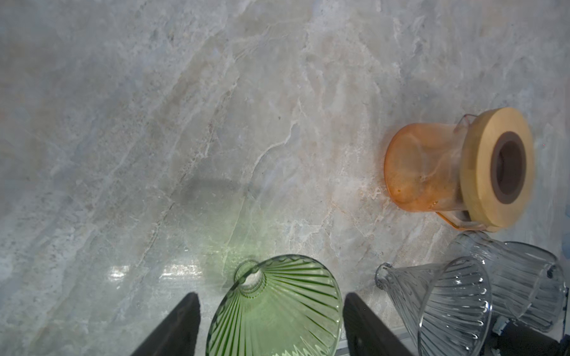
Give me the range from the camera to the point at (415, 256). Measure in metres. Tell me briefly.
0.309 meters, roughly.

For this image, determine the depth of the point at (288, 249). Measure in metres. Tell me briefly.
Its depth is about 0.225 meters.

The point at (284, 188) — depth in metres? Tell me briefly.
About 0.220 meters from the camera.

